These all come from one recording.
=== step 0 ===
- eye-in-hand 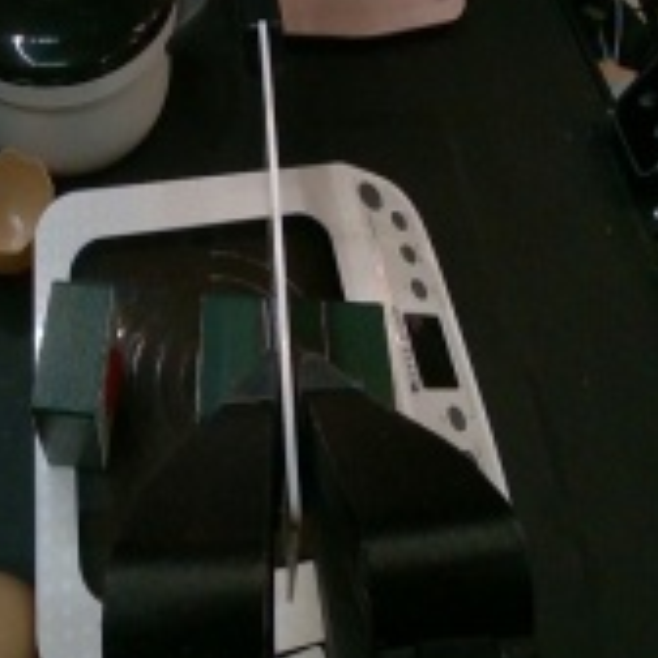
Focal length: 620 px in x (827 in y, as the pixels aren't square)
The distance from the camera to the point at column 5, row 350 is two hundred sixty millimetres.
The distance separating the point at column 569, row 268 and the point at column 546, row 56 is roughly one hundred twenty-seven millimetres.
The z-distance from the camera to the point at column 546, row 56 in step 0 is four hundred five millimetres.
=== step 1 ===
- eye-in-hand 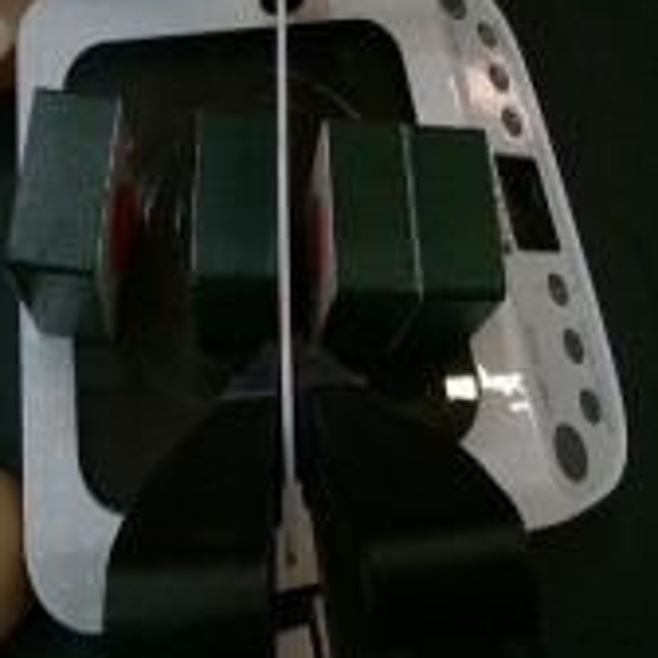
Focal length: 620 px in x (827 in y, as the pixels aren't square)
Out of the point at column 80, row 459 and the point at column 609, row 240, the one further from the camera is the point at column 609, row 240.
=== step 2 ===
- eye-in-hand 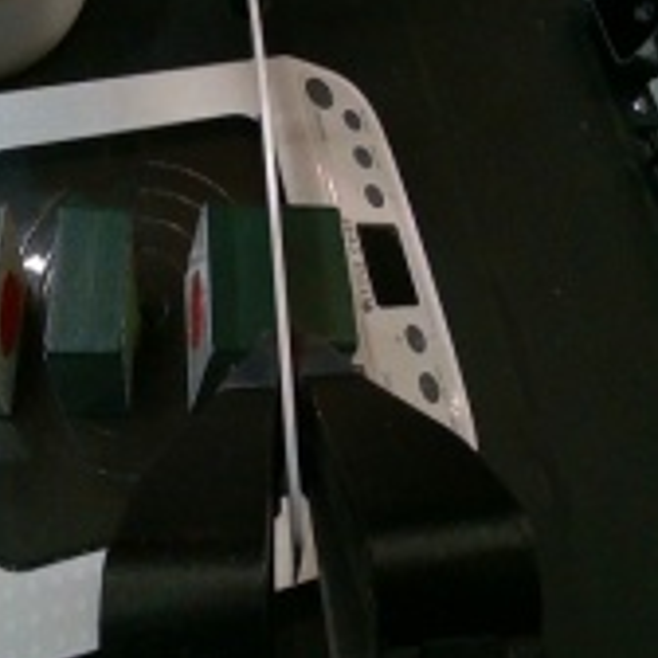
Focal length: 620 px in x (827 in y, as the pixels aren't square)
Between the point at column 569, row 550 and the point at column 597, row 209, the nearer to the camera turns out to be the point at column 569, row 550.
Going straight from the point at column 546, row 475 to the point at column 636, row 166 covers one hundred thirty-two millimetres.
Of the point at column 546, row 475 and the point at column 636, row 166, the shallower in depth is the point at column 546, row 475.
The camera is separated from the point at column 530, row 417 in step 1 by one hundred ninety-three millimetres.
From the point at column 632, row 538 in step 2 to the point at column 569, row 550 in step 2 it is twenty-seven millimetres.
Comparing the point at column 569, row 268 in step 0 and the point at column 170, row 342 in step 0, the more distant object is the point at column 569, row 268 in step 0.
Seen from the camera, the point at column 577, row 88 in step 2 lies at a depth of three hundred thirteen millimetres.
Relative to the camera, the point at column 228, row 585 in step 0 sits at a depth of seventy-two millimetres.
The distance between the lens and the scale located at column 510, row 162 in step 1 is two hundred eighteen millimetres.
